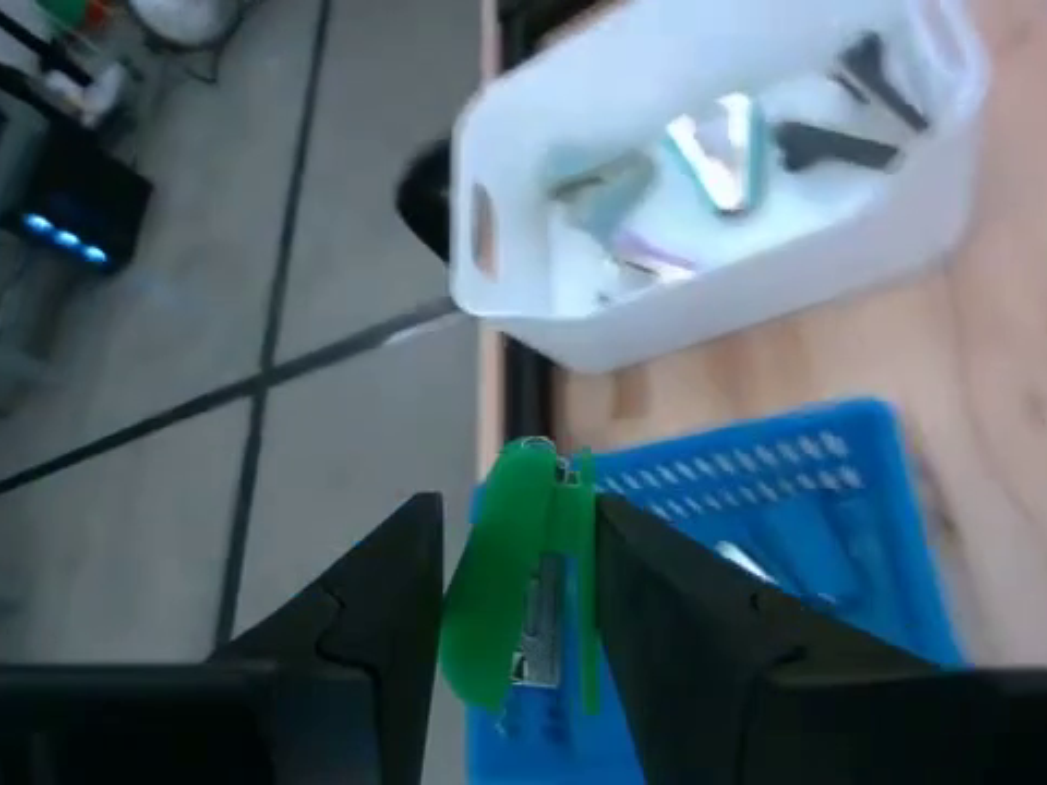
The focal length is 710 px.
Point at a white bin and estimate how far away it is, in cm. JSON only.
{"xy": [851, 225], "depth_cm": 24.1}
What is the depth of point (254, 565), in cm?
178.1
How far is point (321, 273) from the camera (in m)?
2.13
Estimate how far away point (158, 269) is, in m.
2.89
